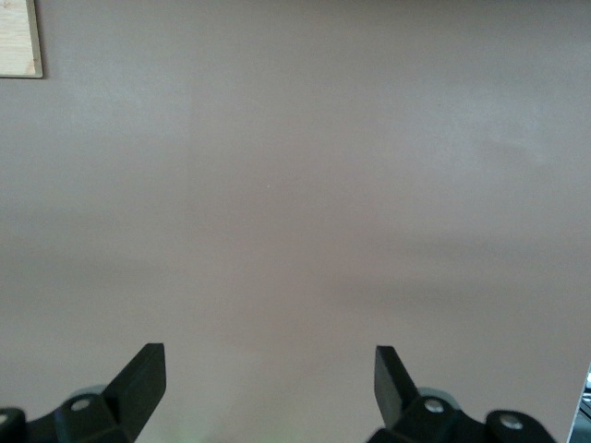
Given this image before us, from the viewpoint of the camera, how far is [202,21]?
20.63 inches

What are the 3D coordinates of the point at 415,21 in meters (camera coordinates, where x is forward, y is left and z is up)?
(0.531, -0.176, 0.302)

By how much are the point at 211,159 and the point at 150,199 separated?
122mm

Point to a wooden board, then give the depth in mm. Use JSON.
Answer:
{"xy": [18, 37], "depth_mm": 514}

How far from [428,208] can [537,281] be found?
0.246 m

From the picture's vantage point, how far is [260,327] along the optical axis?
630 millimetres

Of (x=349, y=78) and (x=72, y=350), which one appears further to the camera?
(x=72, y=350)

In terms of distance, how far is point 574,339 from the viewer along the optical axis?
0.651 metres

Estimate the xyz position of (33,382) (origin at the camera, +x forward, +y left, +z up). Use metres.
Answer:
(0.641, 0.478, -0.289)

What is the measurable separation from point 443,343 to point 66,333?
674 mm

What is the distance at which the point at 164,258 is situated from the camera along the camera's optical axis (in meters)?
0.599

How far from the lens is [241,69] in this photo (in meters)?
0.540

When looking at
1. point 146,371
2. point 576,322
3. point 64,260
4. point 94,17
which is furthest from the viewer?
point 576,322

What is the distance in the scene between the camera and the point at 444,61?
544 mm

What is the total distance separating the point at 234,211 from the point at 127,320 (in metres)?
0.272

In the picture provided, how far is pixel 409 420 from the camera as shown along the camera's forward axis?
99mm

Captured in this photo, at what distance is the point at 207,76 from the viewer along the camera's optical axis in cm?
54.0

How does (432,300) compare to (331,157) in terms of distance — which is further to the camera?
(432,300)
